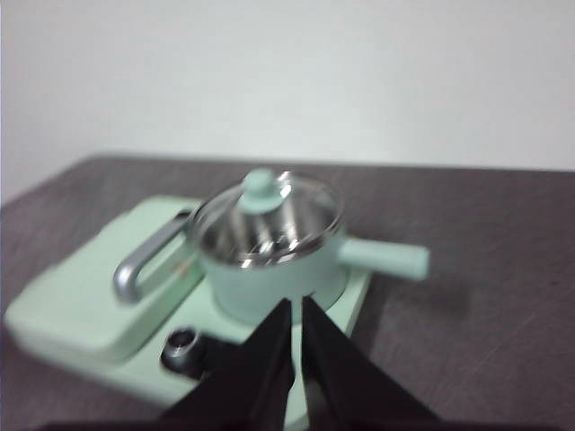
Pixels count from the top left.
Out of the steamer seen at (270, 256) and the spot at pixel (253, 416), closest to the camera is the spot at pixel (253, 416).
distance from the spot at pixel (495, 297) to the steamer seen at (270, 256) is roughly 0.28 m
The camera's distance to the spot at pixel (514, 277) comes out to 0.49 m.
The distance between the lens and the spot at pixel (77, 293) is 0.43 m.
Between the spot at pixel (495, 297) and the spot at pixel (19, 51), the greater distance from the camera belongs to the spot at pixel (19, 51).
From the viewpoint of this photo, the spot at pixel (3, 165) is 1.27 m away.
